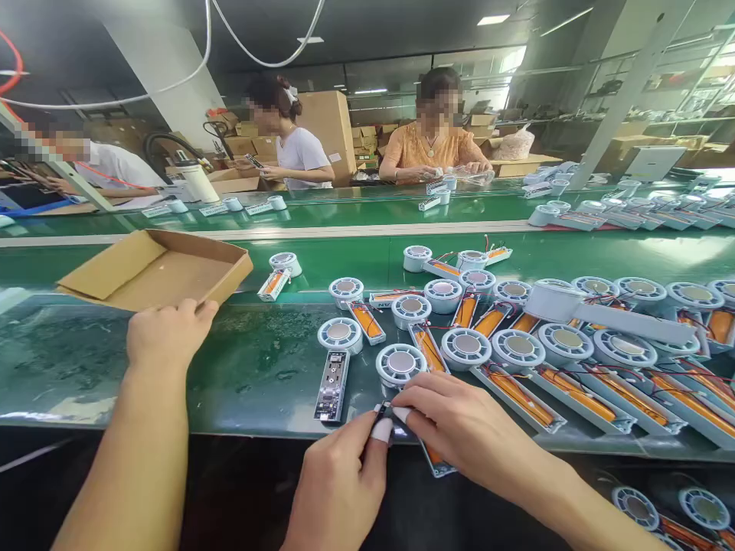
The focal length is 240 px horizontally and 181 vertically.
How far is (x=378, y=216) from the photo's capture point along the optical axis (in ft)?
4.992

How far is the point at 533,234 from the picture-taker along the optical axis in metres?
0.736

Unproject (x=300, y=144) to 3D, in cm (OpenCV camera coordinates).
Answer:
(-33.8, -88.3, 124.4)

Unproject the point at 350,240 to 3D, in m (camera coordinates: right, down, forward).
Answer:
(-0.089, -0.250, 1.312)

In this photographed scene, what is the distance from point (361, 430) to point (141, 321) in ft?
1.098

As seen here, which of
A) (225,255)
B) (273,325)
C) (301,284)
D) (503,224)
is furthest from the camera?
(503,224)

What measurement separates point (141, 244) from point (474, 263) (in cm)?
65.4

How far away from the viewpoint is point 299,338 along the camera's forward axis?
1.295 feet

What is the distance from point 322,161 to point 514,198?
108.5 centimetres

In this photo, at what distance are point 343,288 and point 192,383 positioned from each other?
0.901ft

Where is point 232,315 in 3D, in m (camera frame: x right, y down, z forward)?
(-0.251, 0.099, 0.465)

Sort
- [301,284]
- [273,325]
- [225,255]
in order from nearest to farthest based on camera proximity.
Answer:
[273,325] → [225,255] → [301,284]

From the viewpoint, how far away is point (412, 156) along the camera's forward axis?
3.639ft

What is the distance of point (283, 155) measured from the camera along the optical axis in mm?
1411

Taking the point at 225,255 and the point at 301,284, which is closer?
the point at 225,255

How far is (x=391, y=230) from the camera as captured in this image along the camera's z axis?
1.174 meters

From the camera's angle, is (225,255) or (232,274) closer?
(232,274)

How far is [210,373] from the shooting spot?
0.361 meters

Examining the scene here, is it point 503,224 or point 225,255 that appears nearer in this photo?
point 225,255

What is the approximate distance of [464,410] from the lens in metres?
0.190

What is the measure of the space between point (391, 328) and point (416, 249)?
231 mm

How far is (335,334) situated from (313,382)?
9.1cm

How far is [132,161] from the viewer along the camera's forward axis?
1.463 meters
